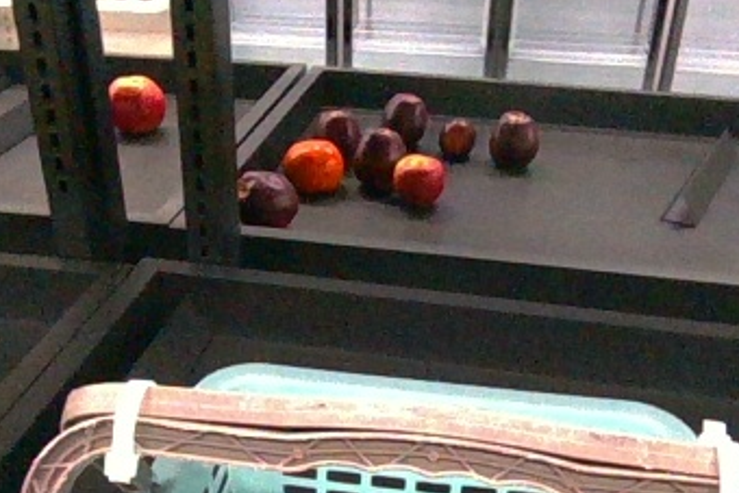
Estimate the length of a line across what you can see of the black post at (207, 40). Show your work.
True span ≈ 4.9 cm
Endpoints: (175, 43), (229, 39)
Apparent span = sqrt((229 - 175)^2 + (43 - 39)^2) = 54 px
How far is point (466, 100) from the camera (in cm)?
158.1
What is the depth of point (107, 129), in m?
0.905
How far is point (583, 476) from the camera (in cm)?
28.5
